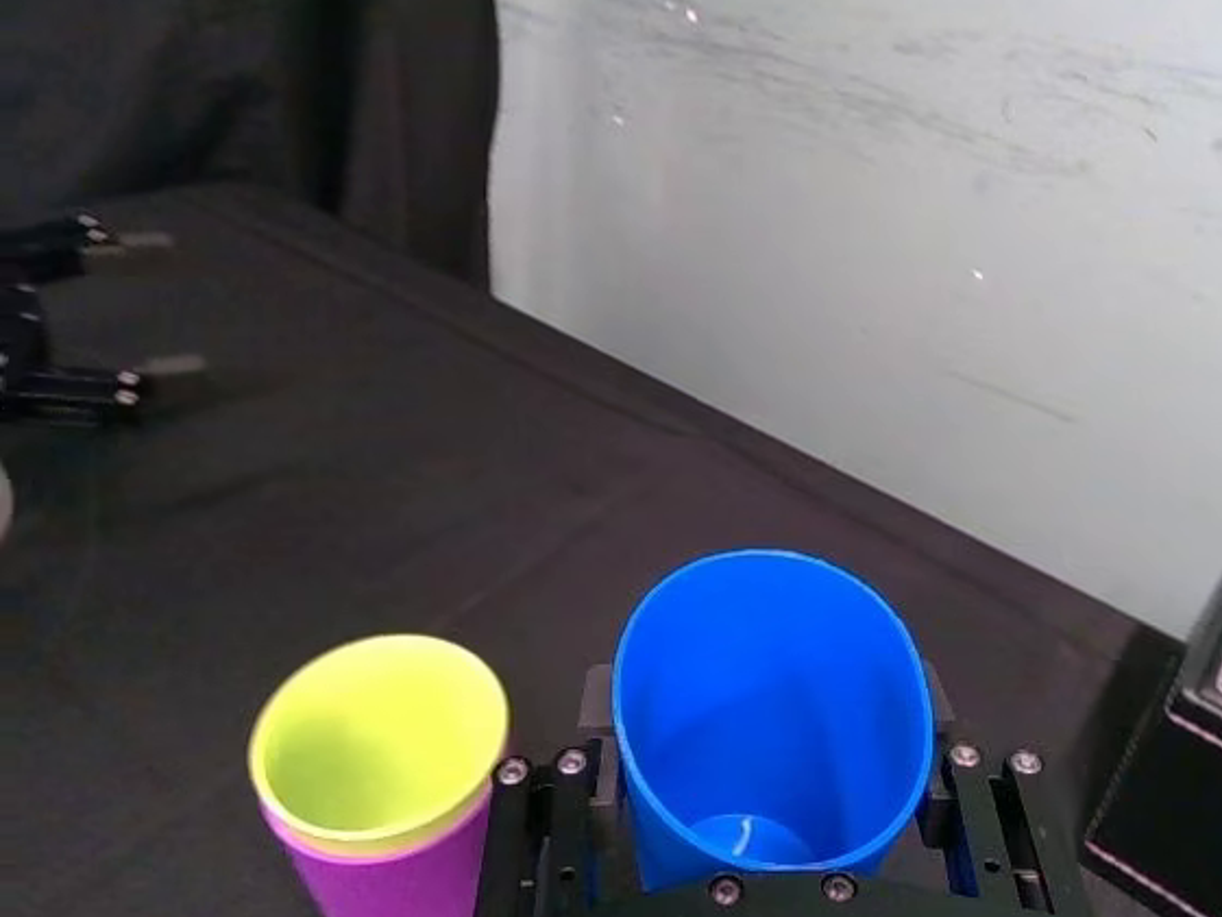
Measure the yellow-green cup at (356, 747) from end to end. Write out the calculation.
True span ≈ 6.4 cm
Endpoints: (249, 747), (504, 747)
Span in the image = 504 − 249 = 255 px
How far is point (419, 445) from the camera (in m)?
0.487
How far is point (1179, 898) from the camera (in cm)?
29.2
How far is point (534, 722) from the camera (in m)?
0.341
